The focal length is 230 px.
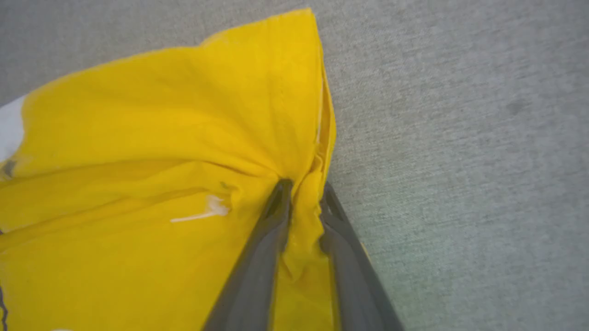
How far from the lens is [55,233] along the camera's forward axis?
0.376ft

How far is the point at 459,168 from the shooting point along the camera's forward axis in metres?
0.09

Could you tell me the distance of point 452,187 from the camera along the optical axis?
0.09 m

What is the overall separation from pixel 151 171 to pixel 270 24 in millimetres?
82

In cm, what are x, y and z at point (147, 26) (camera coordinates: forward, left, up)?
(10.7, 7.1, 6.7)

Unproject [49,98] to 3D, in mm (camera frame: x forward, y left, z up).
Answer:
(105, 120, 33)

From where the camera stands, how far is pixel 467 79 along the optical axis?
8.7 cm

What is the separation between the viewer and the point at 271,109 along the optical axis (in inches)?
3.53

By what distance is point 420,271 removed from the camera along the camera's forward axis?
0.299ft

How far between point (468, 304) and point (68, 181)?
187 mm

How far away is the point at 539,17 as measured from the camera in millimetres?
83

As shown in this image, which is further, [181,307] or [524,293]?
[181,307]

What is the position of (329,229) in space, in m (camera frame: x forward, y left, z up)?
(0.076, -0.012, -0.022)

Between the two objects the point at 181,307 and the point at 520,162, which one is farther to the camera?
the point at 181,307

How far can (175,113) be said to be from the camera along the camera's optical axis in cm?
10.1

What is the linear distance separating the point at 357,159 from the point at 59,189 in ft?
0.47

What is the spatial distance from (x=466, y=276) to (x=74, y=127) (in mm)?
187

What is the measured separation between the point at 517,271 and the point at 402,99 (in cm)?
8.2

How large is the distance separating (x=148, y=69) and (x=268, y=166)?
0.219 ft

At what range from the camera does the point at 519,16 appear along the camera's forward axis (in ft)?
0.28
